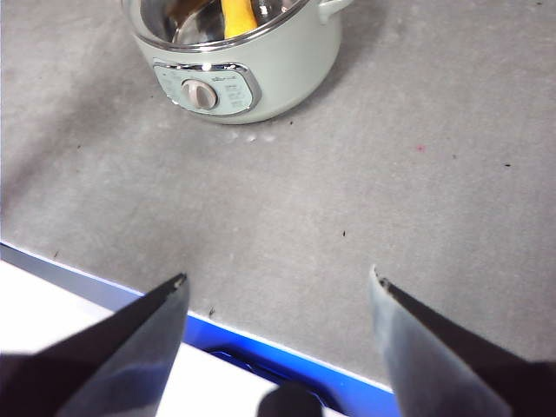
the move, not forward, that aims the claw at the pot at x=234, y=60? Reply in plain English.
In the wrist camera view, aligning the jaws with the pot takes a move of 50 mm to the left and 67 mm up.
if the hand moves 480 mm straight ahead, does it still fall short of the pot
(Y/N)
N
